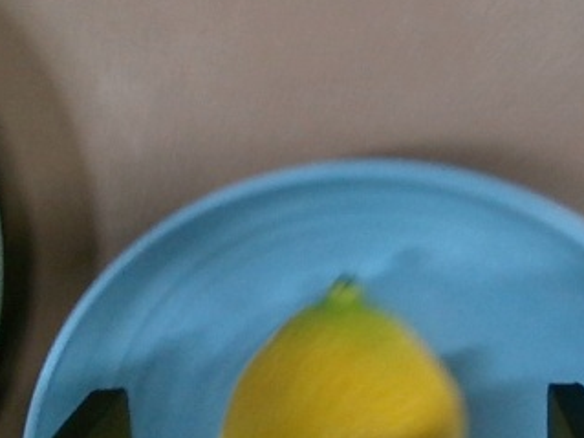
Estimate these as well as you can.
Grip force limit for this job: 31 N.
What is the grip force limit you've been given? 31 N
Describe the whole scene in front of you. A yellow fruit that looks like a lemon, green at its tip, sits on a round blue plate on a plain brownish surface. Dark gripper tips show at the bottom left and bottom right, and the edge of something dark is at the left. The picture is somewhat blurry.
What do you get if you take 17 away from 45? Taking 17 away from 45 leaves 28.
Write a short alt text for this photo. A yellow lemon with a greenish tip rests on a round blue plate, seen from a gripper's camera.
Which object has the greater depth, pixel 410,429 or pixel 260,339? pixel 260,339
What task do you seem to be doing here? I seem to be either picking up a lemon from a blue plate or placing it there.
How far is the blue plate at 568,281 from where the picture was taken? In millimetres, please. 179 mm
